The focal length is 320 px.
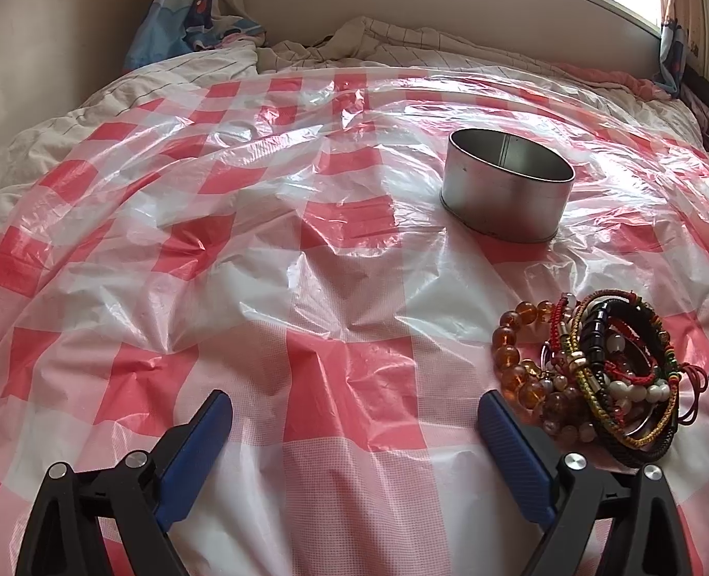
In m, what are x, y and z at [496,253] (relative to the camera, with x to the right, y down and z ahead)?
(0.088, -0.022, 0.183)

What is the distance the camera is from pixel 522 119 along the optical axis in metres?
0.384

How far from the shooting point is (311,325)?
0.462 ft

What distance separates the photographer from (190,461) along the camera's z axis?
73 millimetres

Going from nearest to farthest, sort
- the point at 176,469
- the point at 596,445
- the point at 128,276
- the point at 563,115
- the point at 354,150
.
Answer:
the point at 176,469 → the point at 596,445 → the point at 128,276 → the point at 354,150 → the point at 563,115

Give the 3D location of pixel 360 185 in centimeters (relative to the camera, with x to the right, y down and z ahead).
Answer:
(0.4, -7.6, 22.9)

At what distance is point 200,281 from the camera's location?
17.3 cm

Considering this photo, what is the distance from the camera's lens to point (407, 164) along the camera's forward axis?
26.2 cm

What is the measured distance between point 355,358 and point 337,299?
35 millimetres

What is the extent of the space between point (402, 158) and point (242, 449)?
262mm

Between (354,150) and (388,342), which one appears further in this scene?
(354,150)

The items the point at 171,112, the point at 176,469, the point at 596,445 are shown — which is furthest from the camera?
the point at 171,112

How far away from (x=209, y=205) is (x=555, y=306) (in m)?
0.246

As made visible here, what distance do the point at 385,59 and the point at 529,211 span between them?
32.08 inches

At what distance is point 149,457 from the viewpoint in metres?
0.062

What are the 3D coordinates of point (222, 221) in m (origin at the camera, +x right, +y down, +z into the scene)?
(-0.094, -0.048, 0.211)

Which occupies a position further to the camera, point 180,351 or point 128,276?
point 128,276

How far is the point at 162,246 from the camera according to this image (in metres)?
0.197

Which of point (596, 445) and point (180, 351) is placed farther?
point (180, 351)

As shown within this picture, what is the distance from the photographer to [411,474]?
8.6cm

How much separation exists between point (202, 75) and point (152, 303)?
563 millimetres

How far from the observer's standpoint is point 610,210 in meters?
0.204

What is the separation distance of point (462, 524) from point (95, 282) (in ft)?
0.756
